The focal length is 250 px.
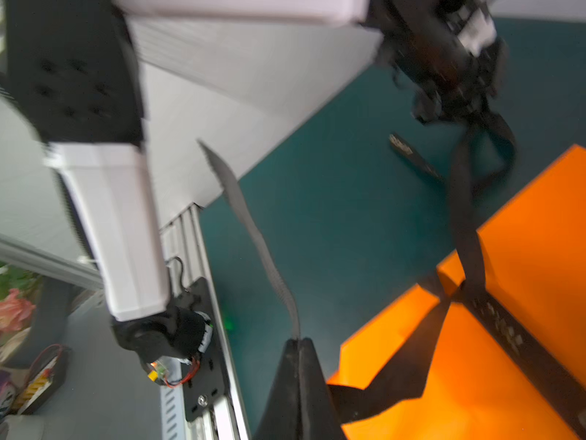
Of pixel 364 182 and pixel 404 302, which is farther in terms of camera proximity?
pixel 364 182

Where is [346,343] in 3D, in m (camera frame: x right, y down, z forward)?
(0.066, 0.141, 0.304)

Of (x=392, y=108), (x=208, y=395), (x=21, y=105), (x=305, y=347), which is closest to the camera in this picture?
(x=305, y=347)

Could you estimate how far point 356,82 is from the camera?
23.29 inches

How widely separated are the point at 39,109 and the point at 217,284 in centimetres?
35.6

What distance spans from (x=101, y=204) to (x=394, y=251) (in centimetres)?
32.8

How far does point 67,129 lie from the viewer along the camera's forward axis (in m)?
0.158

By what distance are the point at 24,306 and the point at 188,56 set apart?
61.5 cm

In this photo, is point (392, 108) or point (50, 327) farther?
point (50, 327)

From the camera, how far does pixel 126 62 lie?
0.146 meters

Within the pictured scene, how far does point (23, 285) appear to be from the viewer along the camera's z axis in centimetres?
56.8

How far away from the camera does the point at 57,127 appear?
0.510ft

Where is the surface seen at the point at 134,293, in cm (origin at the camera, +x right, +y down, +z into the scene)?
(-15.7, 6.8, 24.7)

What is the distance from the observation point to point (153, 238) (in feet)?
0.752

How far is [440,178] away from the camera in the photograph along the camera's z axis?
0.360m

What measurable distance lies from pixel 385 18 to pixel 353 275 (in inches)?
10.74

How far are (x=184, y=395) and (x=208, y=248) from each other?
0.244 m

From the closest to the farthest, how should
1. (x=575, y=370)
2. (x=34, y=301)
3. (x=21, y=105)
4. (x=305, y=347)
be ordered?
(x=305, y=347)
(x=21, y=105)
(x=575, y=370)
(x=34, y=301)

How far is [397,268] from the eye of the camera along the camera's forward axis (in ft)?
1.066

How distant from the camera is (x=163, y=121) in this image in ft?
1.659

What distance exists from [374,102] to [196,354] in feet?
1.805

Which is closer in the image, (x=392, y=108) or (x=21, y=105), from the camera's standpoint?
(x=21, y=105)

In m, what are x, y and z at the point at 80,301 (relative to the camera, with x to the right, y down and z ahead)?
(-0.533, 0.190, 0.624)
